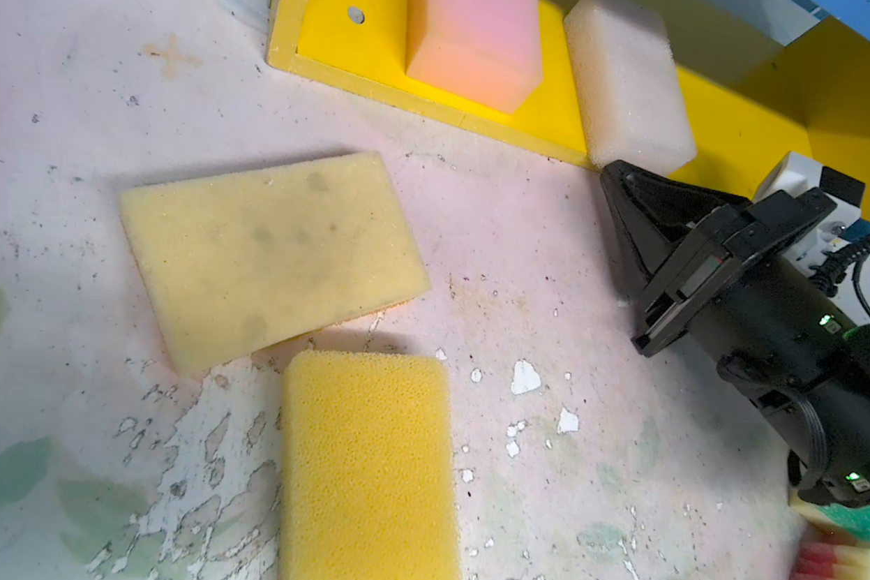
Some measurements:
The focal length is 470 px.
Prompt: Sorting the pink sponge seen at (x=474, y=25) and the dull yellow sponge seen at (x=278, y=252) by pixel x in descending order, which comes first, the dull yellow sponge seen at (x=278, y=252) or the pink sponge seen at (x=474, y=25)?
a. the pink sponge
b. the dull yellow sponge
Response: a

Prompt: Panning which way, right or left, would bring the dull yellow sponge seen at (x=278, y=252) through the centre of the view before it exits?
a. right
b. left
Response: b

